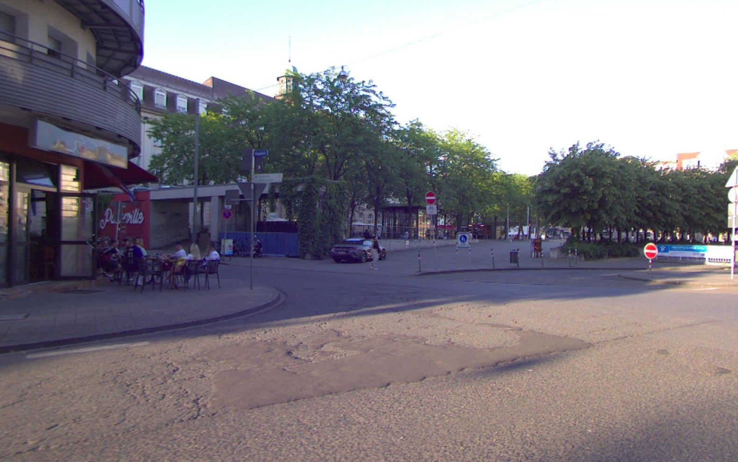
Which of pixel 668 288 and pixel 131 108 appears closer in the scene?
pixel 131 108

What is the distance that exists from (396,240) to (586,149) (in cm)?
1527

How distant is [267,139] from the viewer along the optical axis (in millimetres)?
41363

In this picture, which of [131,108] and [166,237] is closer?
[131,108]

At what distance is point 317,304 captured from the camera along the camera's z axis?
986 cm

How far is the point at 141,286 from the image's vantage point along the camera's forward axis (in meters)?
11.5

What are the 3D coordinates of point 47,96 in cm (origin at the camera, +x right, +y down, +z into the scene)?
(-671, -269, 923)

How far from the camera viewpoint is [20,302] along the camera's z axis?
8.48 meters

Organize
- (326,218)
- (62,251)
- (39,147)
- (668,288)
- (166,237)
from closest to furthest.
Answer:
(39,147) → (62,251) → (668,288) → (326,218) → (166,237)

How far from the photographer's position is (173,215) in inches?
1615

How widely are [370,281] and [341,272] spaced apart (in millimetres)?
3528

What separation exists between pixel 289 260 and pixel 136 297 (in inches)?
617

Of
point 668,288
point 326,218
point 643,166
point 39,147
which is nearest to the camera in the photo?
point 39,147

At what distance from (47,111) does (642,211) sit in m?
40.4

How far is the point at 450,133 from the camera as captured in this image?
177 feet

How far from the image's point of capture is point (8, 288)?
30.9 ft

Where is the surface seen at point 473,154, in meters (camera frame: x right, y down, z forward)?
(12.32, -8.69, 55.36)

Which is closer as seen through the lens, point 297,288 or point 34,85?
point 34,85

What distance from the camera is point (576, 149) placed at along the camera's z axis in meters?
32.3

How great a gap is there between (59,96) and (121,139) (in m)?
3.33

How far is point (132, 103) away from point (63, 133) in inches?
112

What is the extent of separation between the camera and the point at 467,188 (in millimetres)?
53905

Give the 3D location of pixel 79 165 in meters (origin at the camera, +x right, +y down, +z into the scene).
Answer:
(-8.51, -1.86, 13.10)
